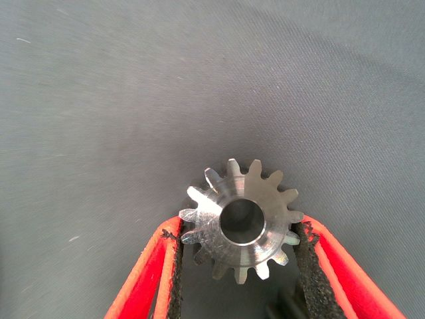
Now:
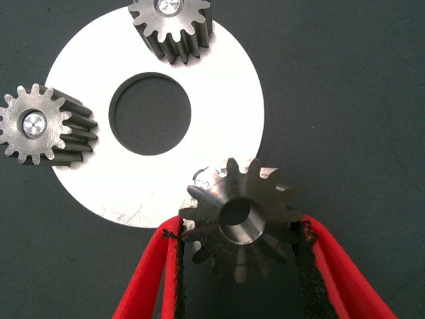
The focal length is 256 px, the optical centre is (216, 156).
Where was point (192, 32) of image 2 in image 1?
out of view
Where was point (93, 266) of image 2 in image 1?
out of view
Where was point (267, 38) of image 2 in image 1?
out of view
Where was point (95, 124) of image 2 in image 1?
out of view
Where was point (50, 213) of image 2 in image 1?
out of view
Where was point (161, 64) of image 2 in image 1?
out of view
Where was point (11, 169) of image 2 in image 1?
out of view
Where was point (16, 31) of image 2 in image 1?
out of view
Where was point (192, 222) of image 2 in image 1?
moved
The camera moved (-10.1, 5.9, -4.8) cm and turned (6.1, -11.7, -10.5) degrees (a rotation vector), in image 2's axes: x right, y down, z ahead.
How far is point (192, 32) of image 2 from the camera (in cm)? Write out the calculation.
In image 1: out of view, so can't triangulate
Estimated depth ≈ 13.2 cm
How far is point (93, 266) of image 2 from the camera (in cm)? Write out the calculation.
In image 1: out of view, so can't triangulate
Estimated depth ≈ 16.1 cm
